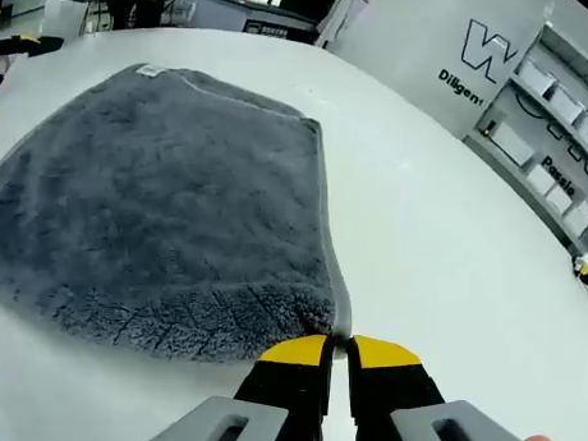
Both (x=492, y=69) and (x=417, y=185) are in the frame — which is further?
(x=492, y=69)

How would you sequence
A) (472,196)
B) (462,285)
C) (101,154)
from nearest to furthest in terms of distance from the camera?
(101,154), (462,285), (472,196)

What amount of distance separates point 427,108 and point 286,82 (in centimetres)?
234.2

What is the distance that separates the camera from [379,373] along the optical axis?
0.074 m

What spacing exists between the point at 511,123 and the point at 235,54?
2.455 metres

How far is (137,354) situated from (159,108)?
23.3cm

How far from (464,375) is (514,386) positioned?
0.094m

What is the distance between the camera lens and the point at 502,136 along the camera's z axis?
1.626 m

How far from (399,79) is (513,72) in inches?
47.16

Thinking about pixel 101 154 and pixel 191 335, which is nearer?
pixel 191 335

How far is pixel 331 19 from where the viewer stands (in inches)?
80.26

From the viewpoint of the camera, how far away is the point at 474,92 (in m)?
1.886

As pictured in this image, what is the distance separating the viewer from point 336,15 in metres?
2.014

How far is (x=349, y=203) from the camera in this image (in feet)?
0.962

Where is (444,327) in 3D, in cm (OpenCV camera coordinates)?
(13.9, 10.5, 21.4)

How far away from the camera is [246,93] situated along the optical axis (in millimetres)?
368

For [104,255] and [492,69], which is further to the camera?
[492,69]

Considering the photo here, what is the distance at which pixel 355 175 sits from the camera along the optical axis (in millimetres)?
340

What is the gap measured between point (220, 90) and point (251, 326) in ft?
1.083

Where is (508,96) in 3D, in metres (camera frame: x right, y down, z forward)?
(1.877, -1.123, 1.669)

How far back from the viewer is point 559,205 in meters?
1.414

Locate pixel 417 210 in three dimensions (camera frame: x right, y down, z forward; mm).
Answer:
(166, -13, 339)

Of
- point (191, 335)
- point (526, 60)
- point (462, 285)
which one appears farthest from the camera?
point (526, 60)
